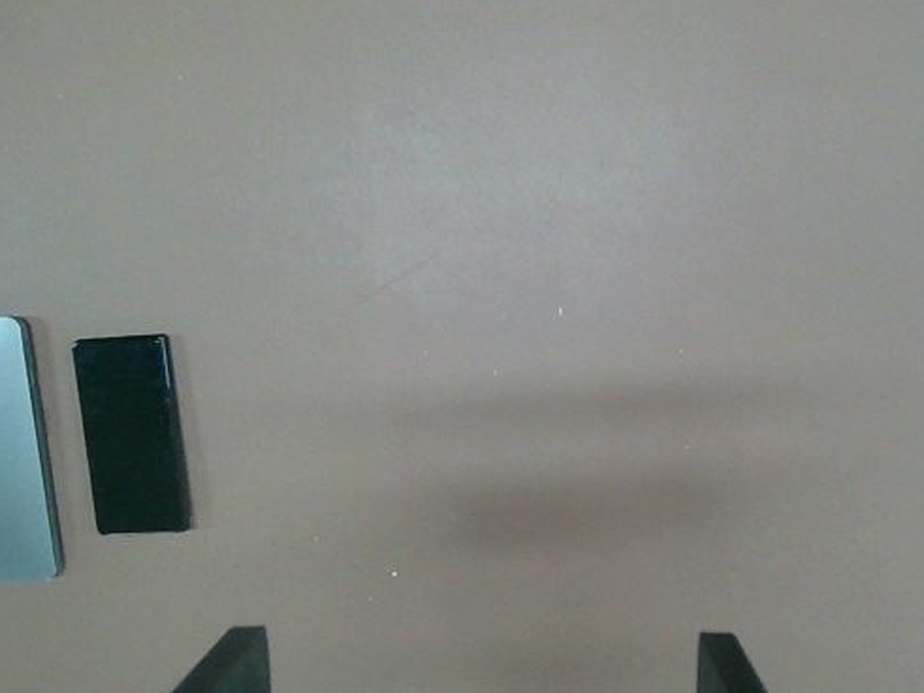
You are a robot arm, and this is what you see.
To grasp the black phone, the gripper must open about 76 mm.
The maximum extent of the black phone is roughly 155 mm.
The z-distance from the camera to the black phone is 564 mm.
